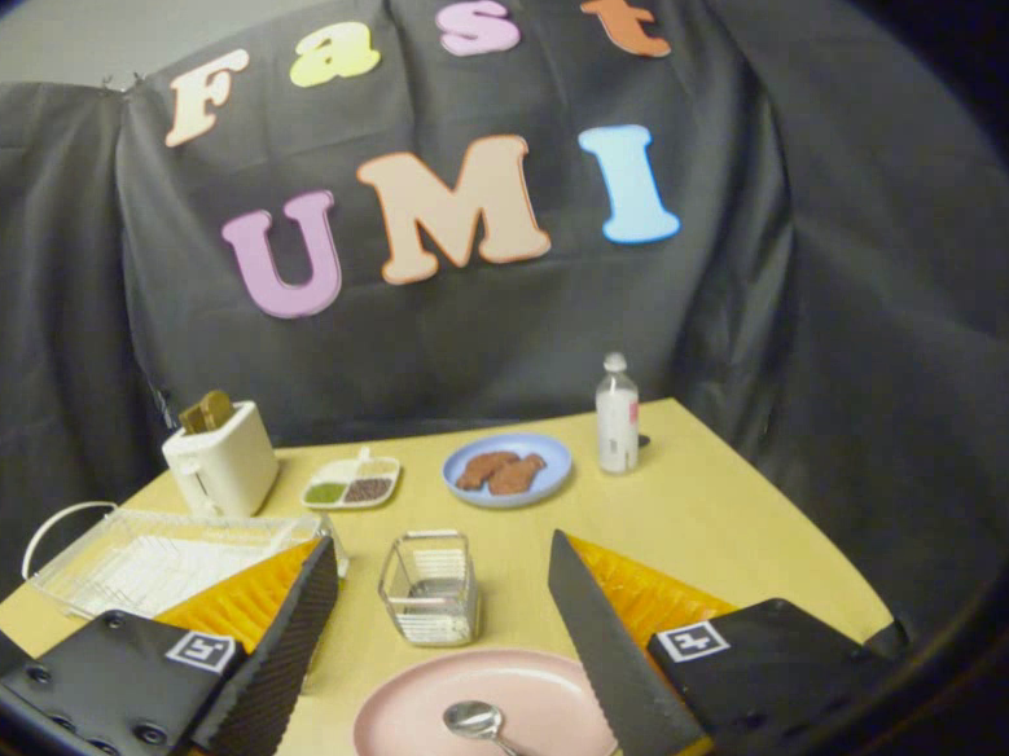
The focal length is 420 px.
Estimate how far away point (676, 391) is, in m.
0.872
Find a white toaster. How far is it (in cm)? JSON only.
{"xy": [220, 461], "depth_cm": 61.3}
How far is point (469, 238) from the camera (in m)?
0.823
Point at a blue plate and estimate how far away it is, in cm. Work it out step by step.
Position in the image: (525, 444)
Edges: (443, 474), (571, 467)
Size in the image = √((571 - 443)² + (474 - 467)²) = 128 px
Physical size ≈ 20.4 cm
Depth = focal length · physical size / size in the image = 420 · 20.4 / 128 = 66.9 cm
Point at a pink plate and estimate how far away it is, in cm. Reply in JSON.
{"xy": [543, 677], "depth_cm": 28.8}
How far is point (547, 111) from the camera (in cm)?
69.5
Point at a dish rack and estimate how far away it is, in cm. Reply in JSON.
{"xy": [152, 554], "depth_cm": 51.8}
